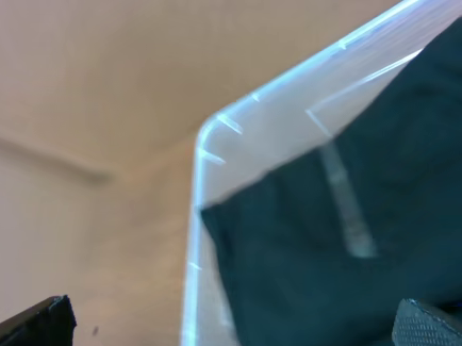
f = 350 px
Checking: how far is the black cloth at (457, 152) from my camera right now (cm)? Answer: 19.1 centimeters
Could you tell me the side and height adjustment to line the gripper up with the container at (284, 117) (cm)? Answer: Right: 4.4 centimeters; up: 0.3 centimeters
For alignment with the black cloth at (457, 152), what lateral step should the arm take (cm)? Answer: Right: 12.4 centimeters
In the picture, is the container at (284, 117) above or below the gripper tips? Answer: Above
